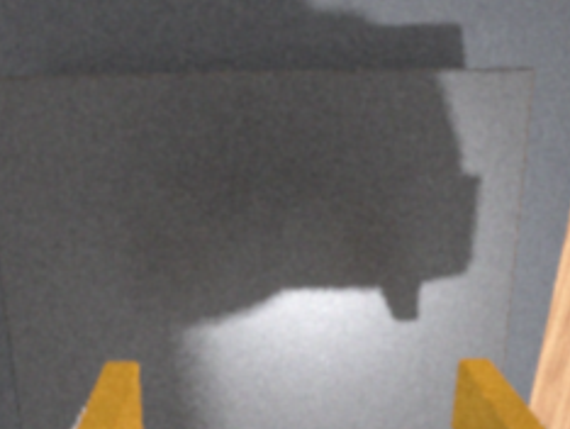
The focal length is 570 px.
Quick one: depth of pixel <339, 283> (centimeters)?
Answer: I'd say 12.7 cm.
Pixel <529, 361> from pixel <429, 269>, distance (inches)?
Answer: Roughly 2.9 in.
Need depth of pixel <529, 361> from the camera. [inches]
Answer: That's 7.0 in.
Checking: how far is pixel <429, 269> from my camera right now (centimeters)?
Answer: Around 12.8 cm.
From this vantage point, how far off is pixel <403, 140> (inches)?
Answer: 4.7 in from the camera.
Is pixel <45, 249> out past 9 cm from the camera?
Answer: Yes.
